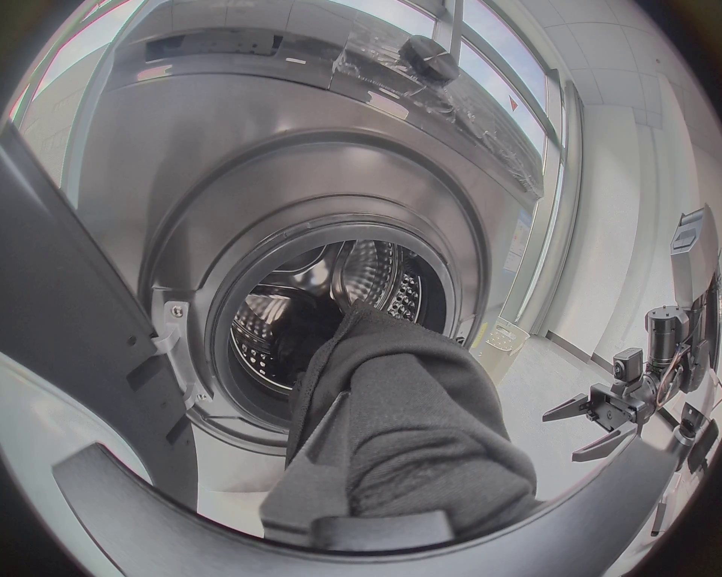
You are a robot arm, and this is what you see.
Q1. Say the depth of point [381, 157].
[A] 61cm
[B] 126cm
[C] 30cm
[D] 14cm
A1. D

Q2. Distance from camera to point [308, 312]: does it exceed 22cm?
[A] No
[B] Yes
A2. B

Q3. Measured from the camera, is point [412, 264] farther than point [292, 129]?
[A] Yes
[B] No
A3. A

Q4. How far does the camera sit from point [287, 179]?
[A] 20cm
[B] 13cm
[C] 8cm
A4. B

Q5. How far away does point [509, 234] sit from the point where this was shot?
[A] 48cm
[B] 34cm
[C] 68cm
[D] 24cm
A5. D

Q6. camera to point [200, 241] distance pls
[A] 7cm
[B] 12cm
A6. B

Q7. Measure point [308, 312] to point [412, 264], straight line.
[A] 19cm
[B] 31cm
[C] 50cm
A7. B

